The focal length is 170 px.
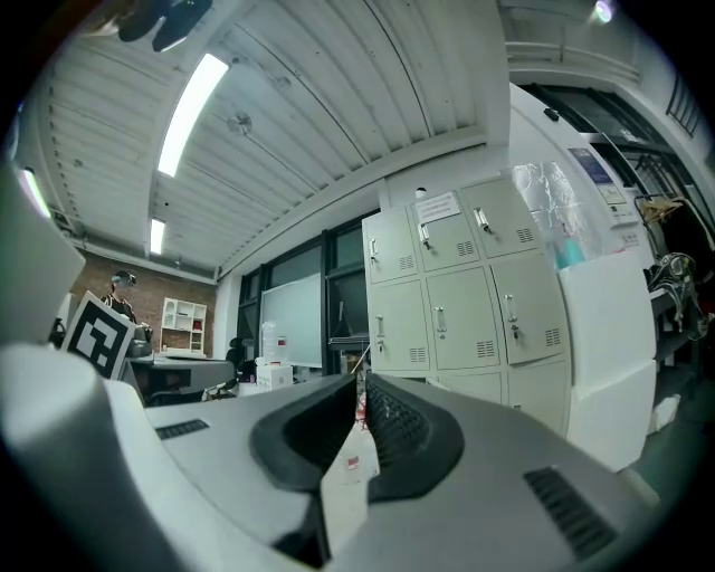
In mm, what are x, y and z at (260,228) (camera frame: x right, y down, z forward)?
(-1675, -1020, 2517)

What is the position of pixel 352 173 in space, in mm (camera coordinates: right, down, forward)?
(-90, -1361, 1762)

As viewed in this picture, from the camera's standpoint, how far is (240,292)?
3.38 m

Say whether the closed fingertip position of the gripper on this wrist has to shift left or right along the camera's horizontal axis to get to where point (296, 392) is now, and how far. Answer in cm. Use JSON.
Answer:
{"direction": "left", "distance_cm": 2.5}

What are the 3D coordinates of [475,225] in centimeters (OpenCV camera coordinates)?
(55.1, -30.5, 68.6)

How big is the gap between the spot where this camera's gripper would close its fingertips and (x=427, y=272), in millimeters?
751

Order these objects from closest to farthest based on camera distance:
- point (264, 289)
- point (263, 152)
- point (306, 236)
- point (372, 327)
point (372, 327) < point (263, 152) < point (306, 236) < point (264, 289)

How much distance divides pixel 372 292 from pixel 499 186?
2.938ft

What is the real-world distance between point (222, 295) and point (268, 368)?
3.07 metres

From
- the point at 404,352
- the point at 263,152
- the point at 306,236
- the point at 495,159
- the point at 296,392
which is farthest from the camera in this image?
the point at 306,236

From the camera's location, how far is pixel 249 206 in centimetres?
200.0

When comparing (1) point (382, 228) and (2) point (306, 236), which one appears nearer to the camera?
(1) point (382, 228)

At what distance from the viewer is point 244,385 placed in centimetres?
212.3

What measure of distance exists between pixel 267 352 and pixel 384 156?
8.086ft

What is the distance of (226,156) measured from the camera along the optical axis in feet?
4.08

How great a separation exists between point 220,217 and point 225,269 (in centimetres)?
184.5

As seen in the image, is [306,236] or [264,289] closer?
[306,236]

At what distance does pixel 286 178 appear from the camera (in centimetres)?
171.1

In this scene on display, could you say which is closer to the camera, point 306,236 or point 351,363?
point 351,363

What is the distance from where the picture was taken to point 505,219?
0.61 metres

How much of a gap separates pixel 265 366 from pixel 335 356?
0.79 meters

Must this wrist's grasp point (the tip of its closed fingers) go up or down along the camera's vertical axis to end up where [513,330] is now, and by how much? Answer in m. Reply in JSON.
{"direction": "down", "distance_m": 0.111}

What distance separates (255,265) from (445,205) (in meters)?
3.49

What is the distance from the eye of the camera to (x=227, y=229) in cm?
235.7

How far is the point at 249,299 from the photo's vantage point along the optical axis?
9.955 ft

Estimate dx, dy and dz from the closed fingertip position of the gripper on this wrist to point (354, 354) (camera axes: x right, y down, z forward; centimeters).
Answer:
(-5.5, 70.8, 176.0)

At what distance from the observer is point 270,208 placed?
2.13 meters
